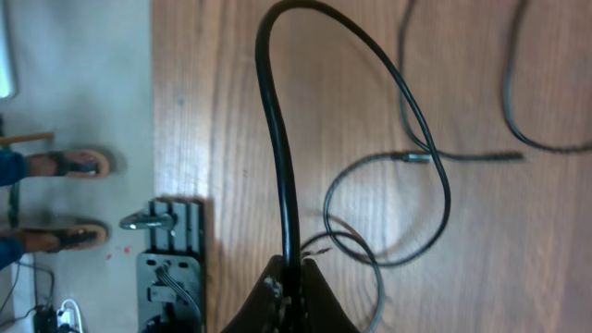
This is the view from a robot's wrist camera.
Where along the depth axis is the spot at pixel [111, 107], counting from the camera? The spot at pixel [111, 107] sits about 120.3 centimeters away.
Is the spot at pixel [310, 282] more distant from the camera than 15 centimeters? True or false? false
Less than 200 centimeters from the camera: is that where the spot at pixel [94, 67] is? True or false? true
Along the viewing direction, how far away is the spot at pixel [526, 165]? Approximately 28.7 centimeters.
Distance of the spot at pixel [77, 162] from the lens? 111.4 centimeters, roughly.
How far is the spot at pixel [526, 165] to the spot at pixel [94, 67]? I get 143.7 centimeters.
